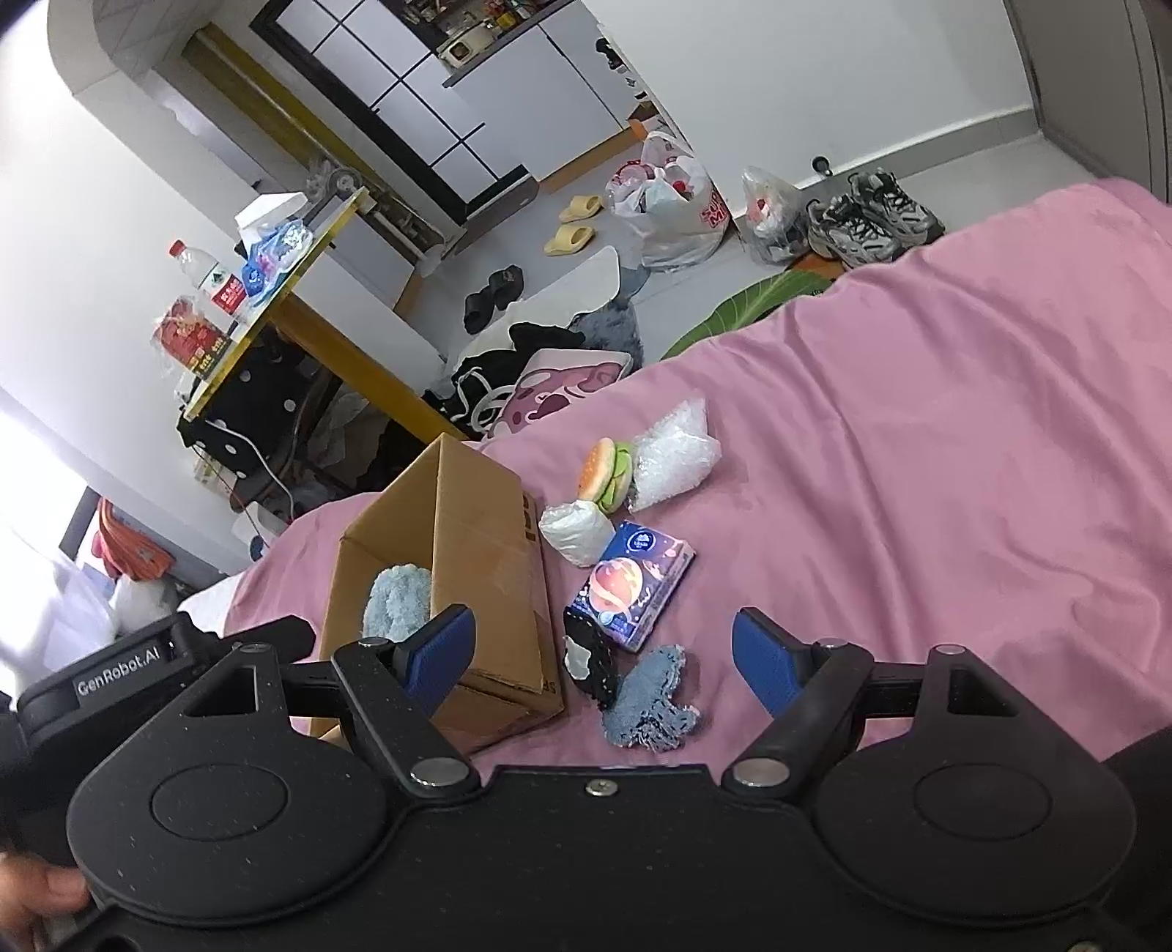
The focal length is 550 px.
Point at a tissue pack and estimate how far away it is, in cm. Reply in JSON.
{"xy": [632, 583], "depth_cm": 31.2}
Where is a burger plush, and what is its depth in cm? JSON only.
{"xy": [608, 471], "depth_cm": 34.4}
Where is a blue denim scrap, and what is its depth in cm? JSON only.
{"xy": [644, 715], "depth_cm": 25.9}
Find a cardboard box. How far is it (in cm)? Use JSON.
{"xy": [458, 517], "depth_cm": 32.8}
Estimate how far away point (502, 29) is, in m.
1.754
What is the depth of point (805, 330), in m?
0.349
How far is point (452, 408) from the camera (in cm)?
132.8
